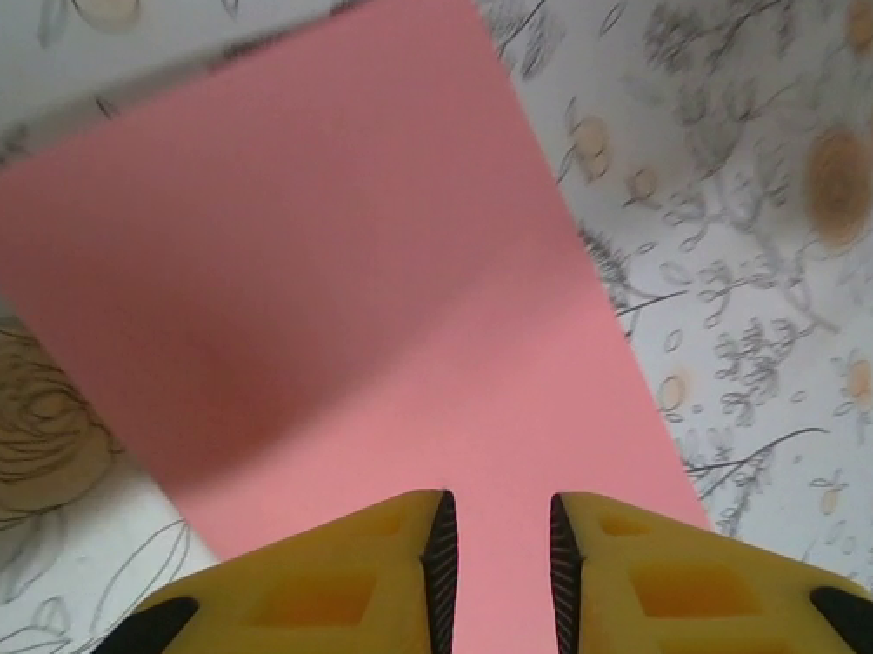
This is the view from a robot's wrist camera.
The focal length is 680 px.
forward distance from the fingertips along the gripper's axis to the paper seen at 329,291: 0.04 m.
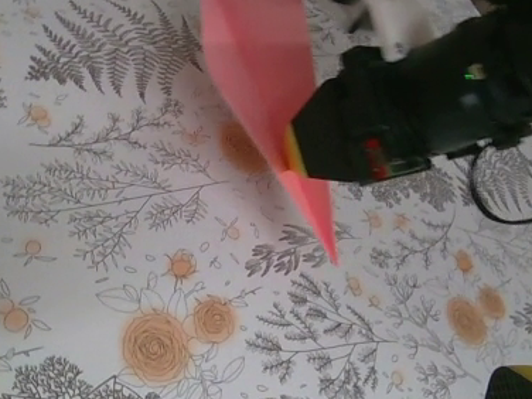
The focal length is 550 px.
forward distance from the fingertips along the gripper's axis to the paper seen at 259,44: 0.30 m.
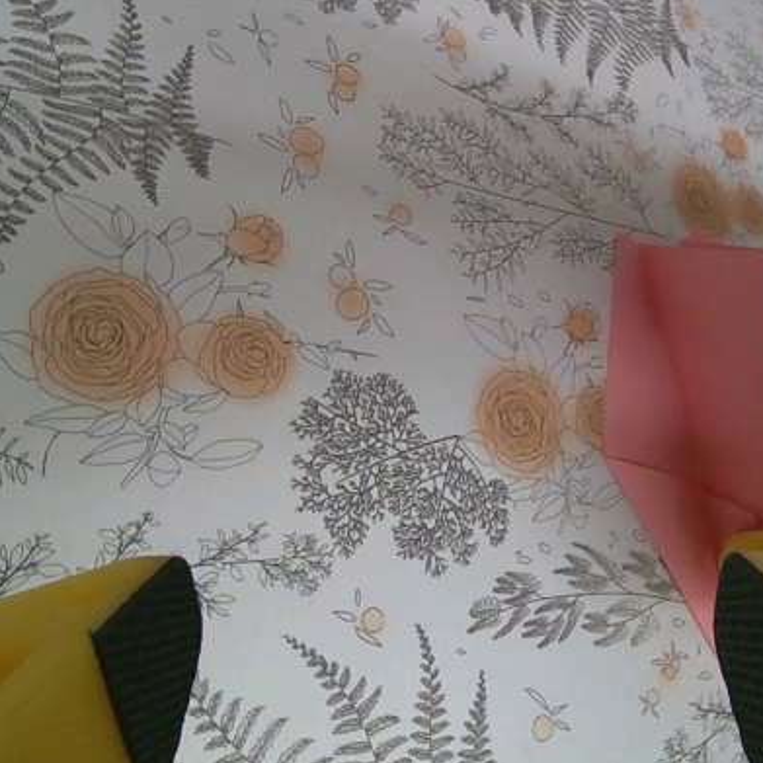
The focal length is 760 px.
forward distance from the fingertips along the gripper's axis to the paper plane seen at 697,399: 0.20 m.
